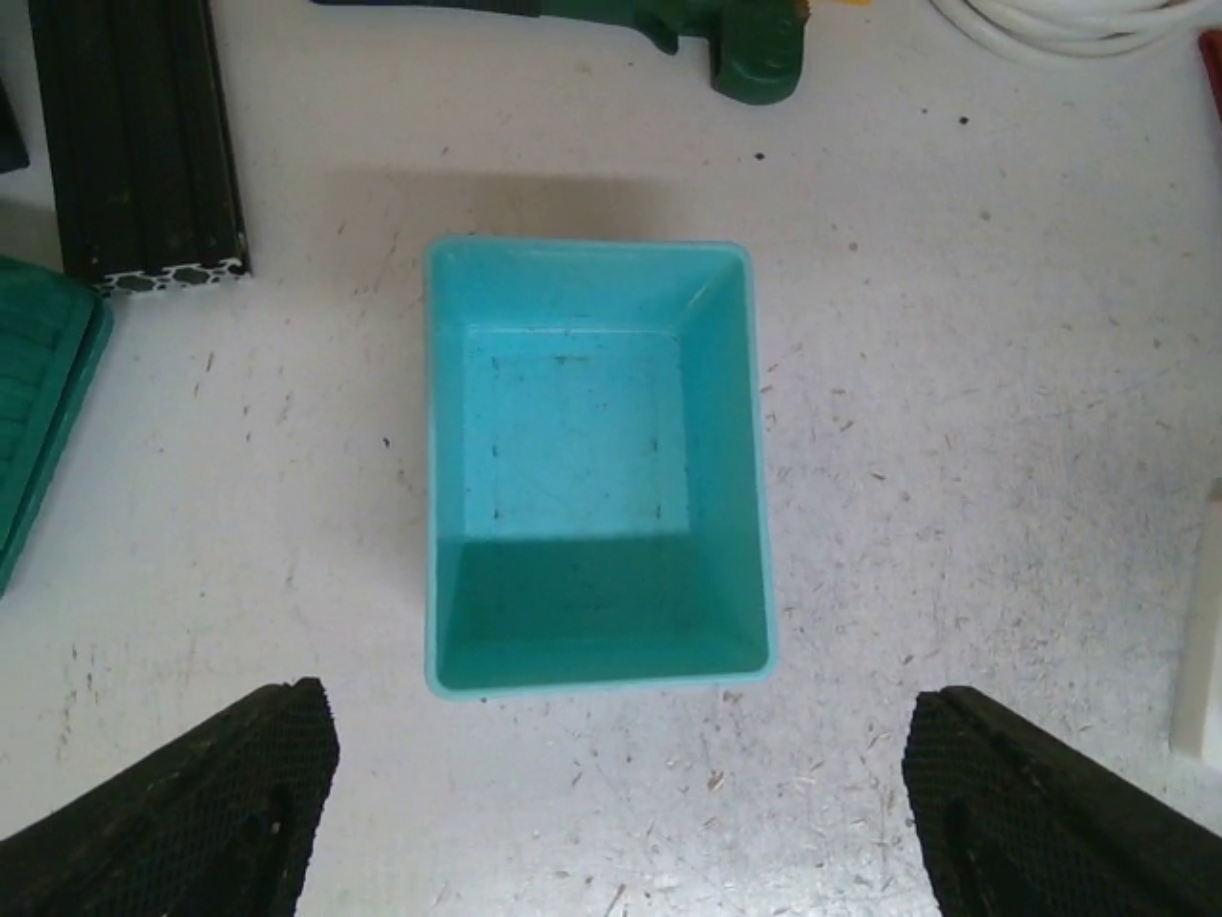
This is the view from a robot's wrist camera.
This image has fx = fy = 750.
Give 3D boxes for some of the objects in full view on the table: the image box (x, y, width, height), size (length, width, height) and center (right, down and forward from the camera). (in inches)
1. teal plastic bin: [426, 237, 349, 460]; [5.7, 4.3, 2.7]; [-0.3, 0.1, 10.7] in

